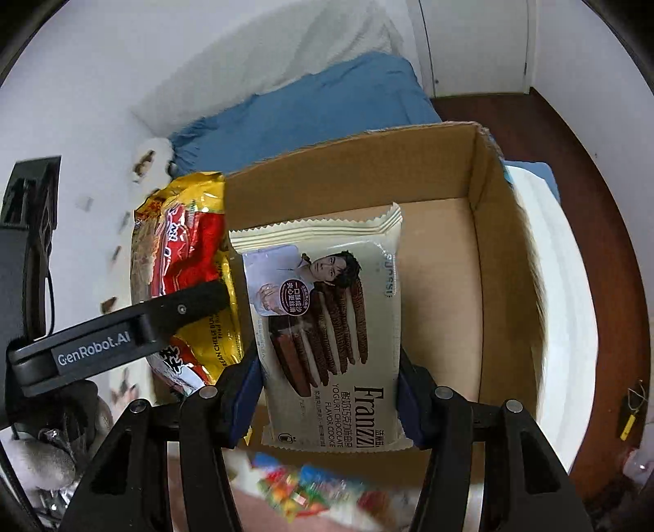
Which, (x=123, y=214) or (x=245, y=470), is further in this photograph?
(x=123, y=214)

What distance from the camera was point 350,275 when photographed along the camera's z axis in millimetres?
89

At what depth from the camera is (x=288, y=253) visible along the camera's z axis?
0.092 m

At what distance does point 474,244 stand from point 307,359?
21.1 centimetres

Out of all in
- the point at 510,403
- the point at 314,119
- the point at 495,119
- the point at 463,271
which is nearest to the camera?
the point at 510,403

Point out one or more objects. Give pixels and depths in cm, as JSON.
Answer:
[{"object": "cream cookie pack", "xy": [327, 327], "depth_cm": 9.1}]

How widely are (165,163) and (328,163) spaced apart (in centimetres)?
137.4

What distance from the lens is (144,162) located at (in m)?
1.035

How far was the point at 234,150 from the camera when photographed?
0.996 meters

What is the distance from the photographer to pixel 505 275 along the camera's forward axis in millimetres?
154

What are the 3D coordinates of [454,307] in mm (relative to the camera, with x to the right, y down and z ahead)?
(121, 28, 218)

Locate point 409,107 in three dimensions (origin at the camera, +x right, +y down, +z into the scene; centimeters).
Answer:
(28.7, -59.3, 69.8)

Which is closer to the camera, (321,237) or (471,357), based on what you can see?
(321,237)

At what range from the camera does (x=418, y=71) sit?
108.7cm

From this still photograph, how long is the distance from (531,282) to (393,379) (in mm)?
105

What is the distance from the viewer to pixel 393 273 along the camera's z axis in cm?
8.7

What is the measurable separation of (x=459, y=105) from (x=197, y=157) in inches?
63.94

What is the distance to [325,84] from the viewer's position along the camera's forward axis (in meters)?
0.915
